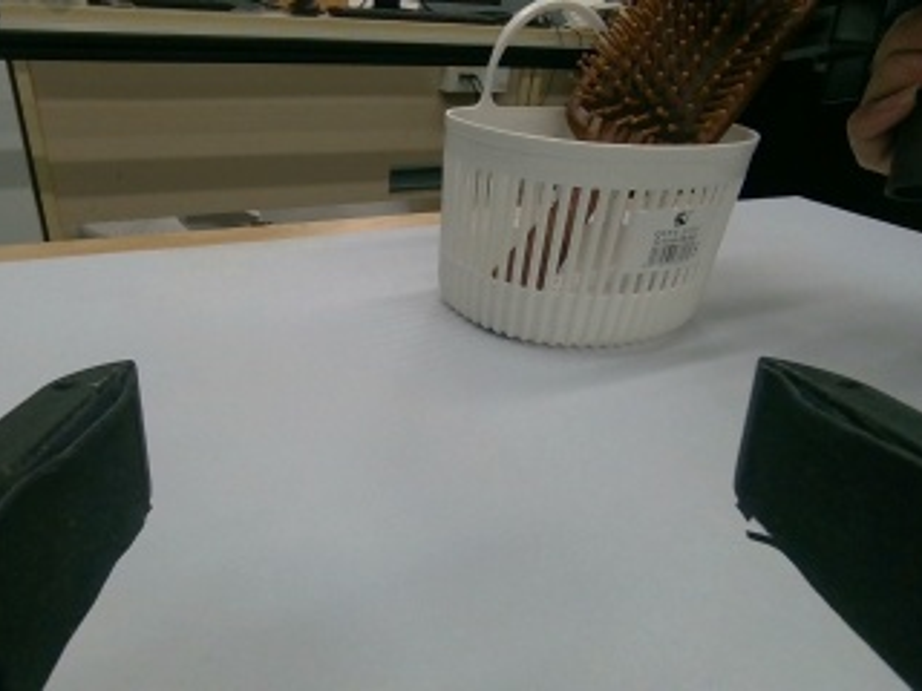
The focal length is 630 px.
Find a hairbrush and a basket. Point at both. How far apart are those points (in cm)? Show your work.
Hairbrush: at (684, 59), depth ≈ 30.5 cm
Basket: at (580, 223), depth ≈ 27.9 cm
Gap in the image plane ≈ 10.5 cm
Depth gap = 30.5 - 27.9 = 2.6 cm
Distance = sqrt(gap in the image plane^2 + depth gap^2) = sqrt(10.5^2 + 2.6^2) = 10.8 cm
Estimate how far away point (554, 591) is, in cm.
18.2
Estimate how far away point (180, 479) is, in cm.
21.8
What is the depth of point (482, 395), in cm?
27.5
